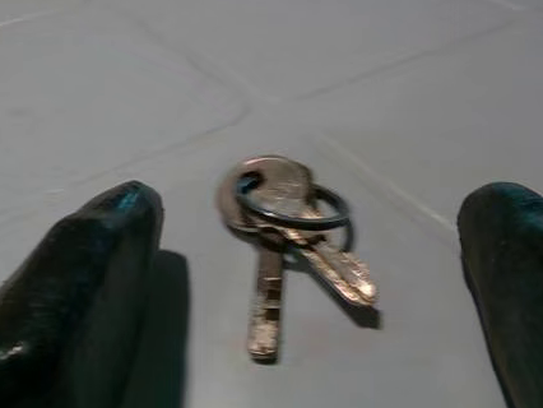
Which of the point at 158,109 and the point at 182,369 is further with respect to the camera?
the point at 158,109

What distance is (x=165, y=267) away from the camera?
10.9 centimetres

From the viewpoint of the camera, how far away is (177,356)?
94 millimetres

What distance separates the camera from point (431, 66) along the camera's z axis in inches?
6.55

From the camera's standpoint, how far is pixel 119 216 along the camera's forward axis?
0.287 feet

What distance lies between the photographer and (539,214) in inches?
3.28

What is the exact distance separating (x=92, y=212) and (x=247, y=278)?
35mm

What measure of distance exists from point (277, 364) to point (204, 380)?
13mm

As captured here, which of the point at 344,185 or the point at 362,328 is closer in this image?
the point at 362,328

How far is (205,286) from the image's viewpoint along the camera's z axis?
0.347 ft

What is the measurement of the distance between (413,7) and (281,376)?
0.163m

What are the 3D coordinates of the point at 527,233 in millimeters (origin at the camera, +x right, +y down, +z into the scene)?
(39, 5, 79)

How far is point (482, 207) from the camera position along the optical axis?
0.319 feet

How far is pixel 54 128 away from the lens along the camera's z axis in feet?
0.479

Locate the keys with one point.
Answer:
[281, 218]

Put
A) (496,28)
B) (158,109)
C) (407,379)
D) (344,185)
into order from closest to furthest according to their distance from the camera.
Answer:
1. (407,379)
2. (344,185)
3. (158,109)
4. (496,28)

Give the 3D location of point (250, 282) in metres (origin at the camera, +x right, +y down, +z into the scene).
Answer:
(-0.004, 0.016, 0.107)

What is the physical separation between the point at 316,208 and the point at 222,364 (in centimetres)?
4.0
